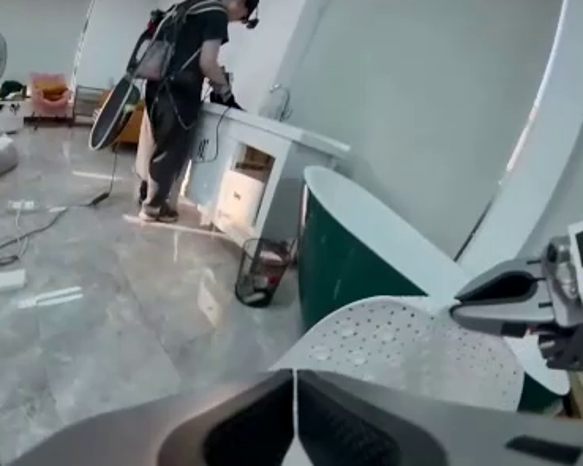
range the person at x=180, y=71 to pixel x=184, y=286 (cm): 111.6
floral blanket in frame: NO.
